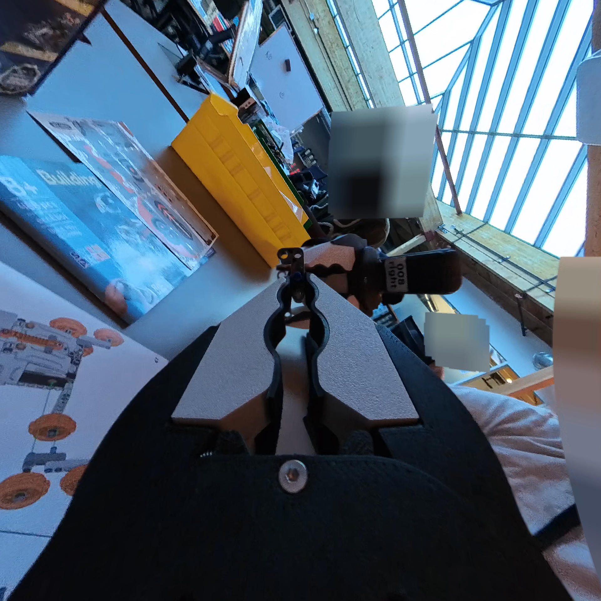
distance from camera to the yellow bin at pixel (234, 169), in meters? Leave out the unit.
0.412
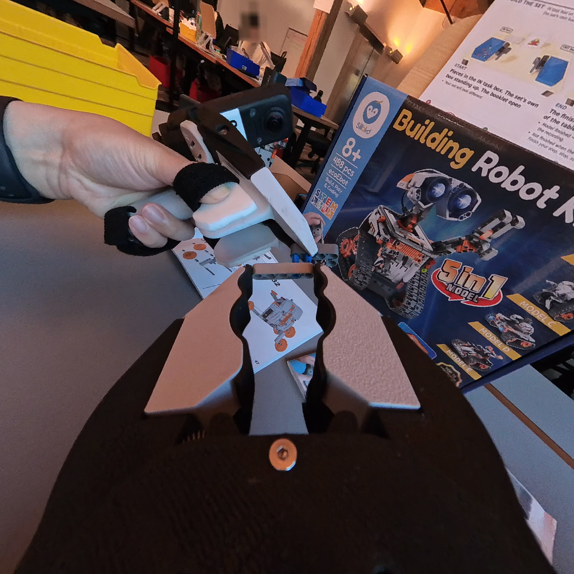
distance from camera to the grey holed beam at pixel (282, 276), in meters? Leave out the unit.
0.154
